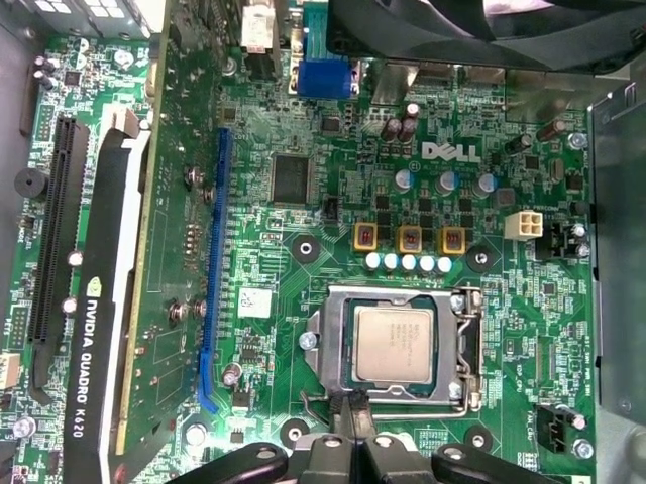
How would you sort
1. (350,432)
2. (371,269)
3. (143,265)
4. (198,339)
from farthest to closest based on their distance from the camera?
1. (371,269)
2. (198,339)
3. (350,432)
4. (143,265)

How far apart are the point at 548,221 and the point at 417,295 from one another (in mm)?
69

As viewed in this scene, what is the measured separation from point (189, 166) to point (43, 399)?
4.09 inches

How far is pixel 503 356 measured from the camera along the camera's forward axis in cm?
16.8

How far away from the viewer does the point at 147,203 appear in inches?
3.77

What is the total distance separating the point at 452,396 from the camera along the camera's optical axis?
16.3 cm

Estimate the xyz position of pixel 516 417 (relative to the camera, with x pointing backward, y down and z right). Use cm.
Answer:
(-16.5, 7.1, 8.0)

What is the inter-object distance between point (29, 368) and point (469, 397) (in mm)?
169

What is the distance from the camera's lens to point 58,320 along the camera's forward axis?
6.02 inches

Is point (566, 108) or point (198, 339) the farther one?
point (566, 108)

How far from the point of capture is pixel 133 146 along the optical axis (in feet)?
0.33

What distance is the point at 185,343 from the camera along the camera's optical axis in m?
0.13

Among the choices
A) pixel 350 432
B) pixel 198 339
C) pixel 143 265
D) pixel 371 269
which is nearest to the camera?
pixel 143 265

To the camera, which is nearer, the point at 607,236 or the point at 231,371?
the point at 231,371

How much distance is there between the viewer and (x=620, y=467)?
17.3 centimetres

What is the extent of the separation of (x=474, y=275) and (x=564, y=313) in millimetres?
42

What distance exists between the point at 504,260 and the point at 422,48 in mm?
96

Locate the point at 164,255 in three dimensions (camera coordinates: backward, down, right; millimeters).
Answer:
(-107, 2, -43)

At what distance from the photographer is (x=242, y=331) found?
16.4cm

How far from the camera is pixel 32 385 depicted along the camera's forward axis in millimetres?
143

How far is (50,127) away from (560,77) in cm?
20.8

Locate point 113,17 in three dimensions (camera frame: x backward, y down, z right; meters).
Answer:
(-0.163, -0.095, -0.087)
